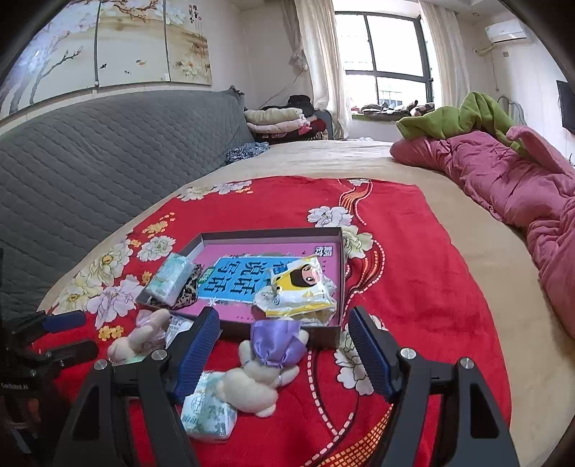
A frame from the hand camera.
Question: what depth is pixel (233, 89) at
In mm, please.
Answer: 1556 millimetres or so.

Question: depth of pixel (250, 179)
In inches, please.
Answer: Roughly 29.7 inches from the viewpoint.

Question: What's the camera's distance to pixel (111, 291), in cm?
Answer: Estimated at 33.6 centimetres.

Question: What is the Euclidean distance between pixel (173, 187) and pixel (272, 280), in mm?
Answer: My estimate is 886 millimetres.

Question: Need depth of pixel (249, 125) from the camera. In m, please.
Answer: I'd estimate 1.720 metres.

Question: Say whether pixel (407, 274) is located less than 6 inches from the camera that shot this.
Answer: no

